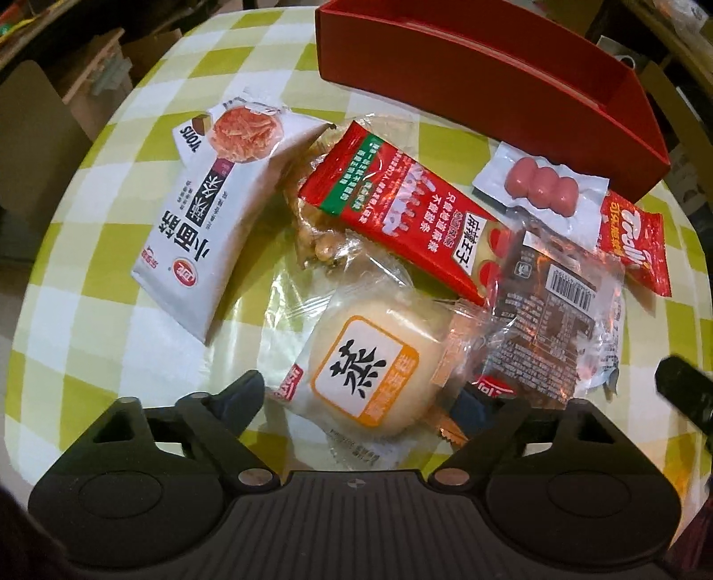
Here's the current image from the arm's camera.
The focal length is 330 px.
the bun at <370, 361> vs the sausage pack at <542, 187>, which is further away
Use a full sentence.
Checking the bun at <370, 361> against the sausage pack at <542, 187>, the farther from the camera turns out to be the sausage pack.
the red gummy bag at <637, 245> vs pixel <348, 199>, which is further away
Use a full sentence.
Checking the red gummy bag at <637, 245> against pixel <348, 199>, the farther from the camera turns out to be the red gummy bag at <637, 245>.
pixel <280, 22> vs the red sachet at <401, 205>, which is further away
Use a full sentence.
Checking pixel <280, 22> against the red sachet at <401, 205>, the farther from the camera turns out to be pixel <280, 22>.
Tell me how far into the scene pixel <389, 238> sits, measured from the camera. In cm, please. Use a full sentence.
Pixel <389, 238> lies at roughly 15.8 cm from the camera.
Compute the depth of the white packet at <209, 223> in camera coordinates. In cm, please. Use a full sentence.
The white packet at <209, 223> has a depth from the camera of 15.9 cm.
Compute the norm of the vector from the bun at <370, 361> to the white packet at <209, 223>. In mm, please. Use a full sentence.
distance from the bun at <370, 361> to the white packet at <209, 223> is roughly 109 mm
